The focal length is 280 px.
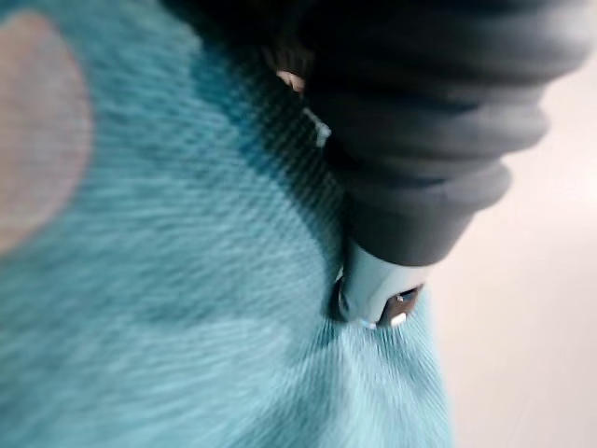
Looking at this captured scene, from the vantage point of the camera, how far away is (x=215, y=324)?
7.2 cm

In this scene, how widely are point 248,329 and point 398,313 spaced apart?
45 mm

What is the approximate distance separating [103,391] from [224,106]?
7.4 cm

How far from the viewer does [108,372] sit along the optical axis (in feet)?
0.20

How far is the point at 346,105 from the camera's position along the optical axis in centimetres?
6.9

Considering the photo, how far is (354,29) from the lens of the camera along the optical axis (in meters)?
0.06

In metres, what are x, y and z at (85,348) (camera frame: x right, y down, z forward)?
(-0.048, 0.025, 0.061)

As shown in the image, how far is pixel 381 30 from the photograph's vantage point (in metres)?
0.06

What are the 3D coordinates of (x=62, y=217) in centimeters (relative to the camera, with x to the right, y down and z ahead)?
(-5.4, -0.3, 6.2)

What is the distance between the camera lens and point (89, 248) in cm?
6.4

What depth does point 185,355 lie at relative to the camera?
0.227ft

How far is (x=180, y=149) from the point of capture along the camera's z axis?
71 millimetres

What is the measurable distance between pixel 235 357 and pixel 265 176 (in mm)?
51

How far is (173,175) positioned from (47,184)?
2.5 cm

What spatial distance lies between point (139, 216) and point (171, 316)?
0.083 feet

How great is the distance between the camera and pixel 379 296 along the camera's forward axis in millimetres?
87

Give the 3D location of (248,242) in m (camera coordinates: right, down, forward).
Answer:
(-0.016, 0.003, 0.079)

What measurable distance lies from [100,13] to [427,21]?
0.225 feet
